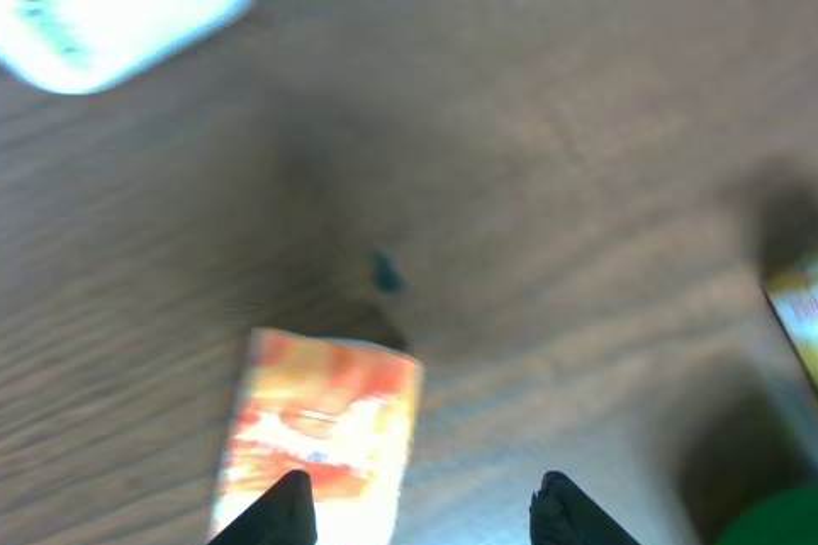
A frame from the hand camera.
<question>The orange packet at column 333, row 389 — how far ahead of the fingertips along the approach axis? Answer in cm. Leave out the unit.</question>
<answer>7.0</answer>
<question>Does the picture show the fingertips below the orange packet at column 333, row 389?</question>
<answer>yes</answer>
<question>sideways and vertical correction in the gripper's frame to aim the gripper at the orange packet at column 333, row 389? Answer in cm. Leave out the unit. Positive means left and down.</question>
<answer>(+2.5, +2.5)</answer>
